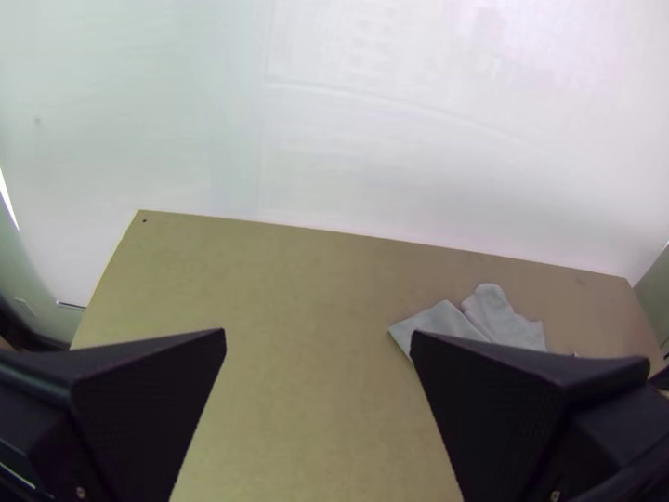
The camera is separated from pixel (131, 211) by forty-nine centimetres.
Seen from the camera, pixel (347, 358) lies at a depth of thirty-seven centimetres.
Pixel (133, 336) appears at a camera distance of thirty-two centimetres.
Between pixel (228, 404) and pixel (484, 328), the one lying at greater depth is pixel (484, 328).
